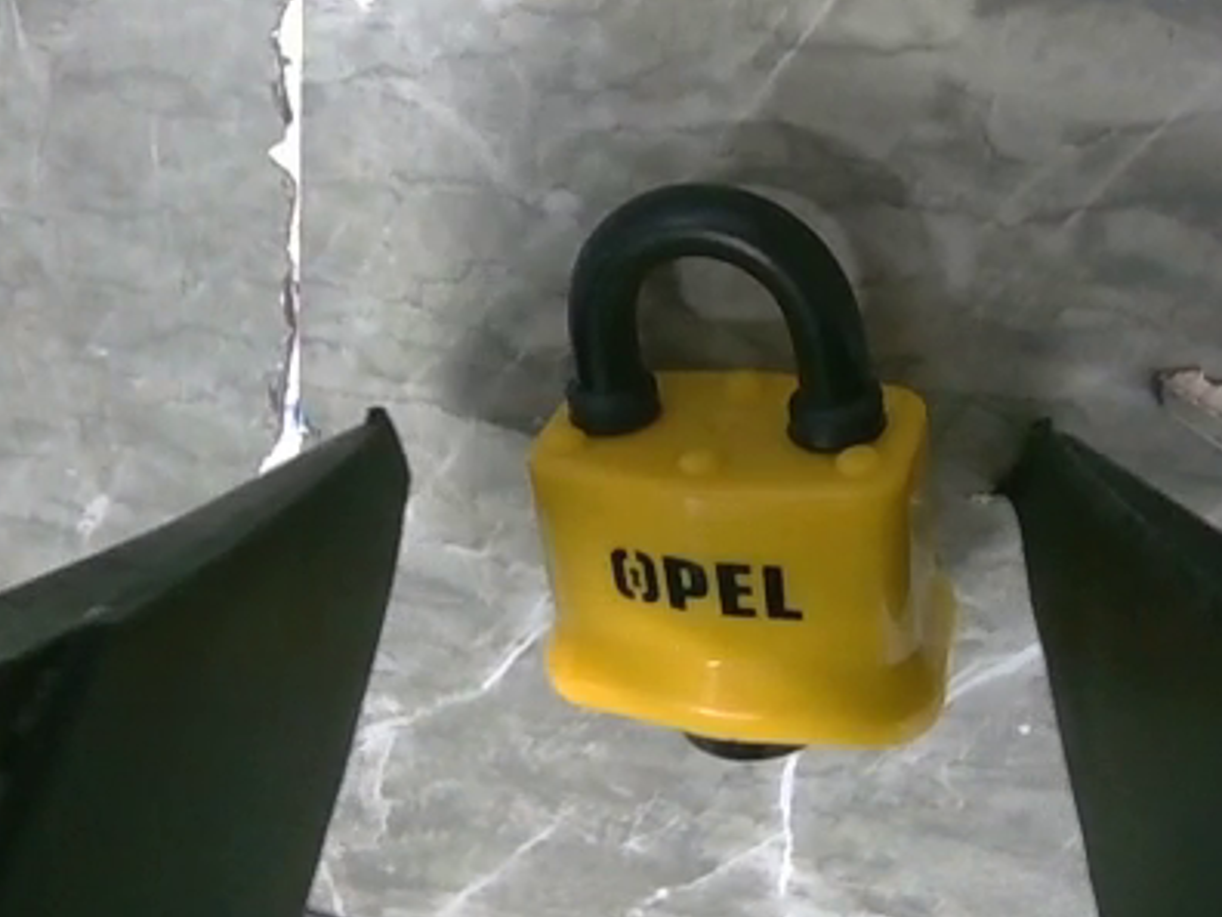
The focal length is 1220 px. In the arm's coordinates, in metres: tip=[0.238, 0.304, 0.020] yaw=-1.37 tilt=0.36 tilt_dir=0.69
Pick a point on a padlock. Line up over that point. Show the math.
Padlock: pixel (751, 591)
Where the gripper would land: (706, 449)
Offset right in the picture ≈ 0.010 m
Offset up in the picture ≈ -0.002 m
Picture right, in the arm's axes = (cos(yaw), sin(yaw)) = (cos(-1.37), sin(-1.37)) = (0.199, -0.980)
Picture up, in the arm's axes = (-sin(yaw), cos(yaw)) = (0.980, 0.199)
Move = offset right * picture right + offset up * picture up = 0.010 * (0.199, -0.980) + (-0.002) * (0.980, 0.199) = (0.000, -0.010) m
Goal = tip + move = (0.238, 0.304) + (0.000, -0.010) = (0.238, 0.294) m
Length of the move = sqrt(0.000^2 + (-0.010)^2) = 0.010 m
Lined up to begin with (within 0.02 m)? 0.010 < 0.02, so yes
